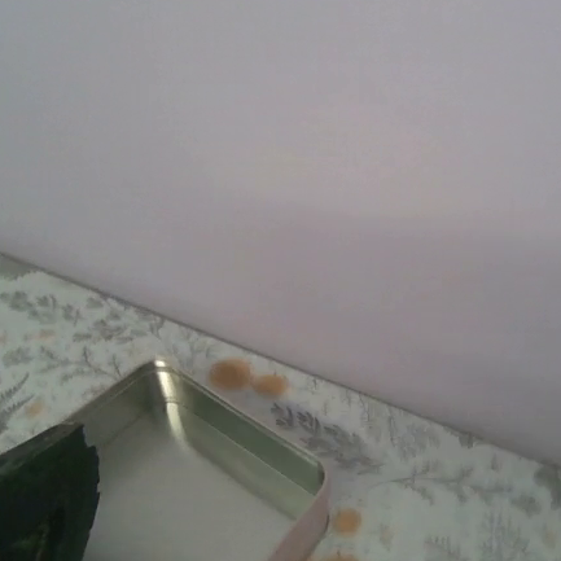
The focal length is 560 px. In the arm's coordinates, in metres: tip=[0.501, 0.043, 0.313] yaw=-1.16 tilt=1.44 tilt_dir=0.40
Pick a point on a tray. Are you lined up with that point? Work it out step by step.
Tray: at (213, 489)
Going straight down, the gripper lands: below the picture
Gap right in the picture ~ -0.094 m
Gap up in the picture ~ 0.187 m
Picture right, in the arm's axes = (cos(yaw), sin(yaw)) = (cos(-1.16), sin(-1.16)) = (0.399, -0.917)
Picture up, in the arm's axes = (-sin(yaw), cos(yaw)) = (0.917, 0.399)
Move = gap right * picture right + gap up * picture up = -0.094 * (0.399, -0.917) + 0.187 * (0.917, 0.399) = (0.134, 0.161) m
Target = tip + move = (0.501, 0.043) + (0.134, 0.161) = (0.635, 0.204) m
Distance to move = sqrt(0.134**2 + 0.161**2) = 0.209 m
Lined up (within 0.02 m)? 0.209 >= 0.02, so no
